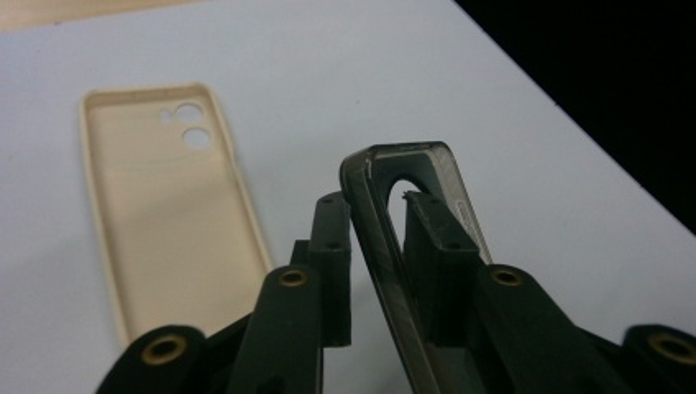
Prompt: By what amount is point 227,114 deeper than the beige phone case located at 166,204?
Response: 0.045 metres

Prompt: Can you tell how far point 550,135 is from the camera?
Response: 0.371 metres

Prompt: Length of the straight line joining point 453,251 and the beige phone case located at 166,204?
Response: 0.192 metres

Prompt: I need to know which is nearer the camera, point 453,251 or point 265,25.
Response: point 453,251

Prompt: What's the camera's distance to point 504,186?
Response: 0.317 metres

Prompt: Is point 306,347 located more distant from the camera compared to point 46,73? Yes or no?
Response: no

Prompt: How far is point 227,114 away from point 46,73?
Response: 0.113 metres

